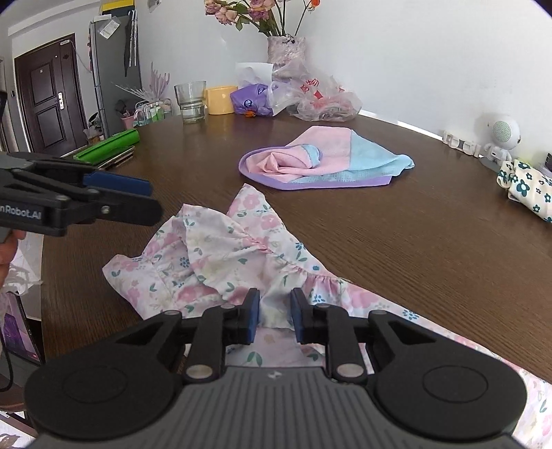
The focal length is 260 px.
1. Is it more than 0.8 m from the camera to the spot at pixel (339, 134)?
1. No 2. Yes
1. No
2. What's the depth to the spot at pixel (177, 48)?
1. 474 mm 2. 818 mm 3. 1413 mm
3. 1413 mm
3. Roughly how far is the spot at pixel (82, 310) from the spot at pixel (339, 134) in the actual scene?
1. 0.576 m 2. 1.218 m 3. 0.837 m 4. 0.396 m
4. 0.396 m
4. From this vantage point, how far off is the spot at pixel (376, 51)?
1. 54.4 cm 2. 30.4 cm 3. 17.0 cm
1. 54.4 cm
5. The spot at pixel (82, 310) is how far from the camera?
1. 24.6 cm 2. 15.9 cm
2. 15.9 cm
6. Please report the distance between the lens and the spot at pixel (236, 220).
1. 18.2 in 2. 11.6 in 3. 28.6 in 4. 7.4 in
4. 7.4 in
